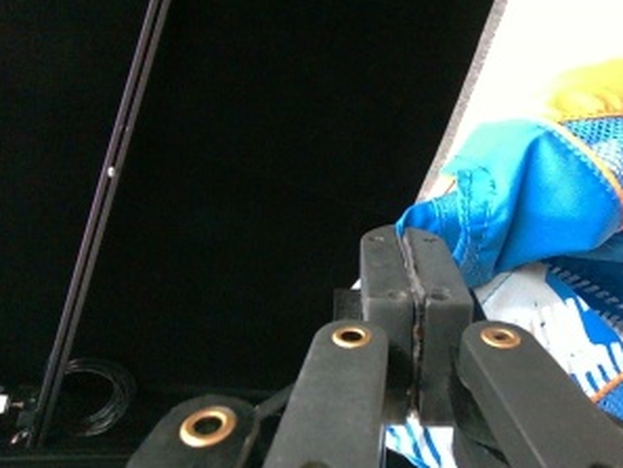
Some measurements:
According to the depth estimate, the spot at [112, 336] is 1.30 m from the camera.
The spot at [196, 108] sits 1.13 m from the camera.
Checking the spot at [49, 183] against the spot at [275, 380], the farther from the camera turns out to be the spot at [275, 380].
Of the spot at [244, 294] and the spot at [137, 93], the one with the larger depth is the spot at [244, 294].
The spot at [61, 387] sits 1.30 m from the camera.
